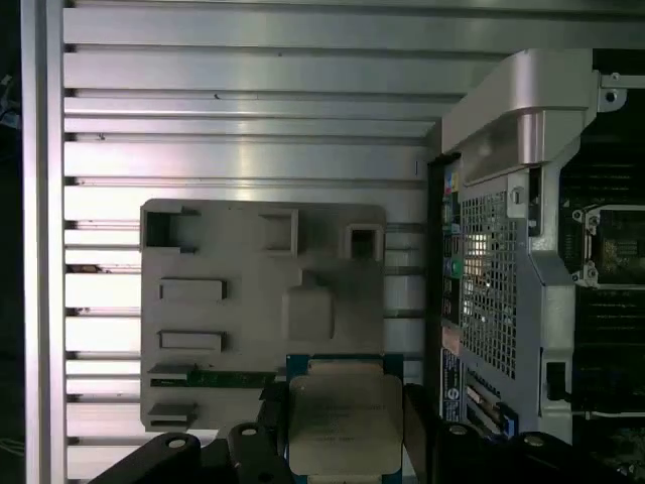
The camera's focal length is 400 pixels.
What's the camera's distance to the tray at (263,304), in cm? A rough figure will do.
About 35 centimeters from the camera.
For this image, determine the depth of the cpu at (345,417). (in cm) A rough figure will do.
Depth: 15 centimeters.
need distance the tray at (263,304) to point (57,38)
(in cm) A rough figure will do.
approx 30 centimeters
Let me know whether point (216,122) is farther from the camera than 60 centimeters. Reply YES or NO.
NO
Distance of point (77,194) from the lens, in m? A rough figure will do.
Somewhere near 0.36 meters.
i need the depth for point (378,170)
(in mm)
It's about 366 millimeters away.
